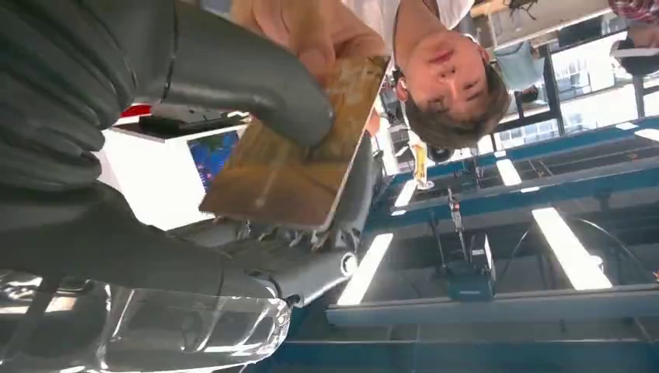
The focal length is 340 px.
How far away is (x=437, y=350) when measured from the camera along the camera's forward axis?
175.7 cm

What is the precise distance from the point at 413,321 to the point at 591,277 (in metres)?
0.992

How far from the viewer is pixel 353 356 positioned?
2.005 metres

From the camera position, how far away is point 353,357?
6.576 feet

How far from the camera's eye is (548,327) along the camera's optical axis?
174.1 centimetres

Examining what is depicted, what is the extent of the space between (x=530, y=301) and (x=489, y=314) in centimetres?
22.9

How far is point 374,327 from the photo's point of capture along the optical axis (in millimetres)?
2274

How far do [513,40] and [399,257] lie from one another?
195.5 cm

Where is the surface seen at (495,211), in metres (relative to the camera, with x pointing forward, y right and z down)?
(2.970, 1.467, 0.204)

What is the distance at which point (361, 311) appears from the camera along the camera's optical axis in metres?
2.286

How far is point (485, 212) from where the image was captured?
301.1 cm

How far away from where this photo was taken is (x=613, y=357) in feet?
4.531

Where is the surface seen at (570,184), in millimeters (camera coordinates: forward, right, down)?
(2594, 1876, -32)

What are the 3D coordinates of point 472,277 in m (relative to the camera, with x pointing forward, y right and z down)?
(1.811, 0.769, 0.478)

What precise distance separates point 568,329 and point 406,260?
147.2cm

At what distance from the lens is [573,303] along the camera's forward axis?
5.364 ft

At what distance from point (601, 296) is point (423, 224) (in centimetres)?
191.8
